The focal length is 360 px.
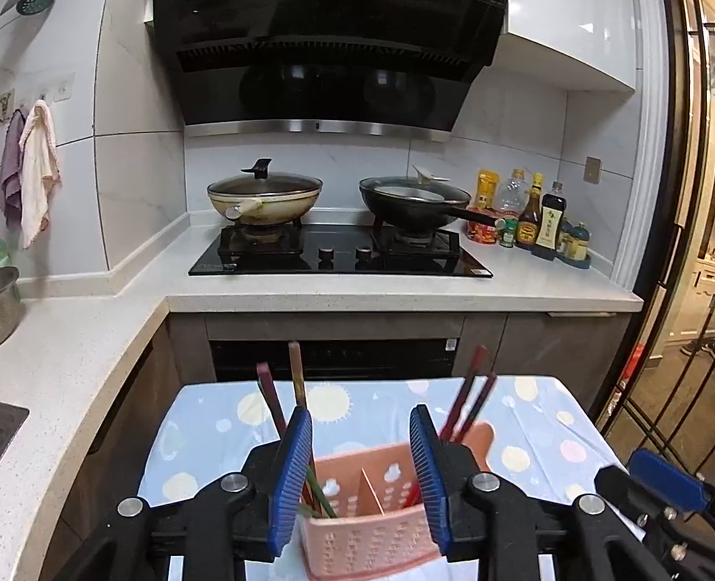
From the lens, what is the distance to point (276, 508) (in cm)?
6.7

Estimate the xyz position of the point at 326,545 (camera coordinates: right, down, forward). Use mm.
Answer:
(-24, 196, 225)

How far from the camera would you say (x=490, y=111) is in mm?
1163

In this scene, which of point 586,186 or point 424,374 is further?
point 586,186

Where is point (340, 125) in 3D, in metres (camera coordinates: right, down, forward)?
(-0.055, -0.539, 1.083)

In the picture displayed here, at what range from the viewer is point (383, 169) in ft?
3.99

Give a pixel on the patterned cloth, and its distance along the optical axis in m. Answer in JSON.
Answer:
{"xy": [533, 438], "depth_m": 0.464}

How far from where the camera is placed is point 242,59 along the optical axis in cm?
83.1

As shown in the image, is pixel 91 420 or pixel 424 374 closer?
pixel 91 420

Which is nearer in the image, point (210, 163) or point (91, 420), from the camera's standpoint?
point (91, 420)

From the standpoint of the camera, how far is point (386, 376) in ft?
2.83

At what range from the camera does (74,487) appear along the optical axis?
303 millimetres

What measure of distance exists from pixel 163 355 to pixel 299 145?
81.4 centimetres

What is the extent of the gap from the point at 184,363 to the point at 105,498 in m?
0.43

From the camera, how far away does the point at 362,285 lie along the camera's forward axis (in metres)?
0.79

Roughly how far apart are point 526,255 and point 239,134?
1059 mm

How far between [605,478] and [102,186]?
2.880ft

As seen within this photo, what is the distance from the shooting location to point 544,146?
123.2 cm
